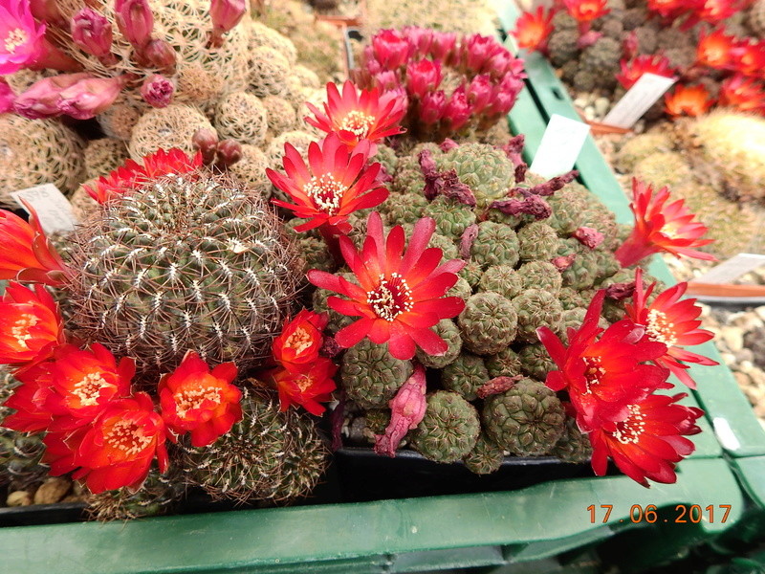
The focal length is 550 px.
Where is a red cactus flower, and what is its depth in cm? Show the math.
Location: (394, 290)
Endpoints: (348, 238), (444, 351)
Span in pixels = √((444 - 348)² + (351 - 238)²) = 148 px
Actual span ≈ 4.0 cm
Depth = focal length × actual span / span in pixels = 550 × 4.0 / 148 = 14.9 cm
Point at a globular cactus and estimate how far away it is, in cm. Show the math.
Location: (183, 273)
Endpoints: (72, 276), (297, 271)
Span in pixels = √((297 - 72)² + (276 - 271)²) = 225 px
Actual span ≈ 6.1 cm
Depth = focal length × actual span / span in pixels = 550 × 6.1 / 225 = 14.9 cm
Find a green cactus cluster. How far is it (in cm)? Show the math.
Location: (494, 309)
Endpoints: (471, 470), (503, 151)
Span in pixels = √((503 - 471)² + (470 - 151)²) = 321 px
Actual span ≈ 10.2 cm
Depth = focal length × actual span / span in pixels = 550 × 10.2 / 321 = 17.5 cm
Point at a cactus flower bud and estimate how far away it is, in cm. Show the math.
Location: (404, 412)
Endpoints: (383, 453), (424, 368)
Span in pixels = √((424 - 383)² + (453 - 368)²) = 94 px
Actual span ≈ 2.8 cm
Depth = focal length × actual span / span in pixels = 550 × 2.8 / 94 = 16.4 cm
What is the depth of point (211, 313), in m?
0.147
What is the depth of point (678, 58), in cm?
33.7
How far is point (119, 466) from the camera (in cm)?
13.8
